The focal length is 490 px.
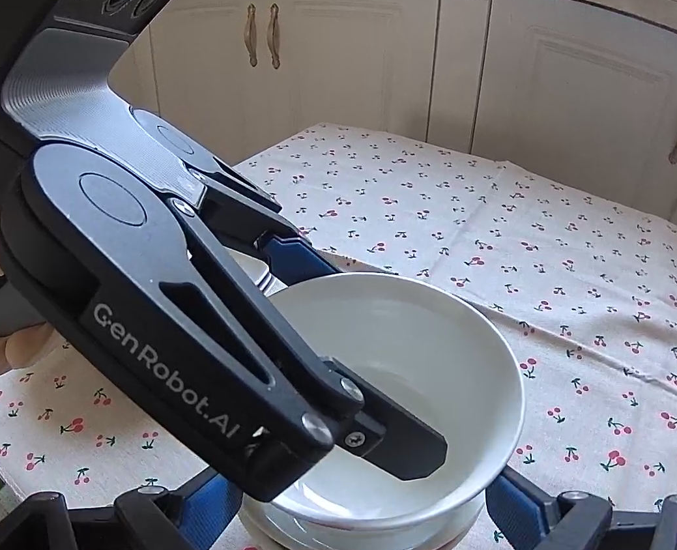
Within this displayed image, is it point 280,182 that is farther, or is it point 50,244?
point 280,182

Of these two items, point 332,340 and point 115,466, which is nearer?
point 332,340

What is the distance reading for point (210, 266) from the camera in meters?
0.109

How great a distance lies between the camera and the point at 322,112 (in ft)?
3.156

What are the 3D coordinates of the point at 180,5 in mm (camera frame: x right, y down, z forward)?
(-373, -648, 976)

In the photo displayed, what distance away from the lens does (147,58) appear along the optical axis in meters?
1.120

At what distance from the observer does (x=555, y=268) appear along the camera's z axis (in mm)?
401

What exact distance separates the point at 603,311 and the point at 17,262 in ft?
1.244

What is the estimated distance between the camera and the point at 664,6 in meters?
0.489

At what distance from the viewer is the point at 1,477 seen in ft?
0.771

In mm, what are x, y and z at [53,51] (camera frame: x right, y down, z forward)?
(-67, -56, 92)

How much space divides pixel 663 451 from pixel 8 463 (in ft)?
1.376

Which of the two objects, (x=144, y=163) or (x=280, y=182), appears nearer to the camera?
(x=144, y=163)

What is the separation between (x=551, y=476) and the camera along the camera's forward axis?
0.768 feet

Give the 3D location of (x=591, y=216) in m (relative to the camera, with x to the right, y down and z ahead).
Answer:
(0.276, -0.074, 0.481)

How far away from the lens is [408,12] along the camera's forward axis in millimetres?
754

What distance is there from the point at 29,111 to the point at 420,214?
1.343 feet

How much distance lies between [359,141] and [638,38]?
1.526ft

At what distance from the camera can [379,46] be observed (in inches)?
32.25

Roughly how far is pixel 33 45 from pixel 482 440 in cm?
16.4

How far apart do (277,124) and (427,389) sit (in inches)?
37.51

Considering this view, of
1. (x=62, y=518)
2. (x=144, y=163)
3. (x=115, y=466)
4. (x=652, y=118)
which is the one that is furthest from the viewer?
(x=652, y=118)

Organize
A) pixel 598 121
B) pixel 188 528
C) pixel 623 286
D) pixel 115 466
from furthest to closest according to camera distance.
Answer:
pixel 598 121, pixel 623 286, pixel 115 466, pixel 188 528
